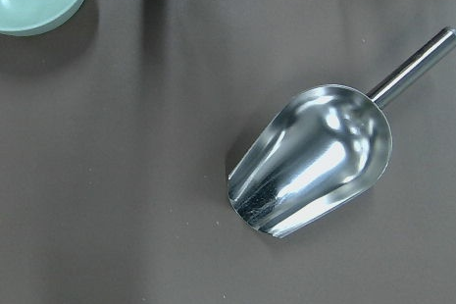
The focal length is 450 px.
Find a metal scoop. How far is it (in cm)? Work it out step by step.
Position in the image: (324, 148)
Opposite edges: (326, 85), (379, 176)
Size in the image = √((379 − 326)² + (176 − 85)²) = 105 px
Physical size ≈ 8.9 cm
Distance from the camera = focal length × physical size / size in the image = 450 × 8.9 / 105 = 38.1 cm
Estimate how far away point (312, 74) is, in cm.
43.9
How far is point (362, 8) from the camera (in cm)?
45.2
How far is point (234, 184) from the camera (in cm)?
40.3
